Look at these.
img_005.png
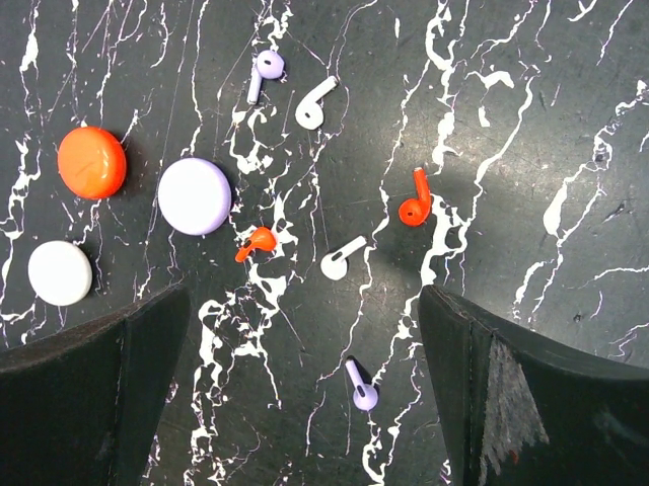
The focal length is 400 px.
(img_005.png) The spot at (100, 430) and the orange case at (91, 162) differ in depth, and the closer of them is the spot at (100, 430).
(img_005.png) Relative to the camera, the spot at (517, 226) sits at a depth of 9 inches.
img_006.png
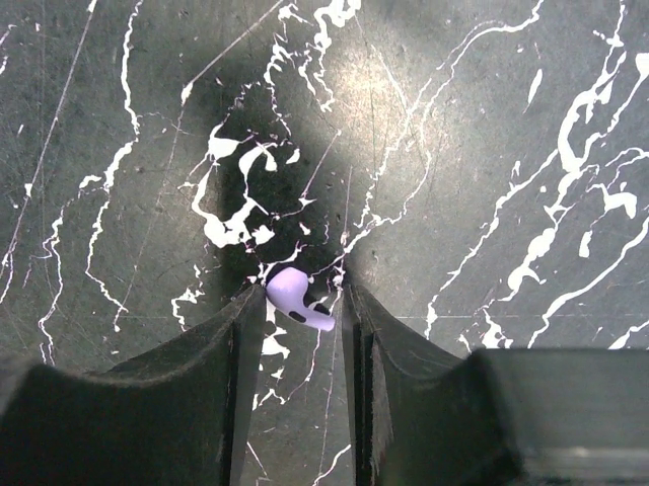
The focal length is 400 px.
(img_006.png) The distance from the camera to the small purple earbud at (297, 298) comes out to 6 inches.
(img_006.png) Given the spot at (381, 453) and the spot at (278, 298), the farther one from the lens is the spot at (278, 298).
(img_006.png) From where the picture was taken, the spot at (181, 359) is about 3 inches away.
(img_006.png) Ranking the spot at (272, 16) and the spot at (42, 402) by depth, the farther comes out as the spot at (272, 16).
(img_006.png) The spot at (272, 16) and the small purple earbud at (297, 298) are 4 inches apart.
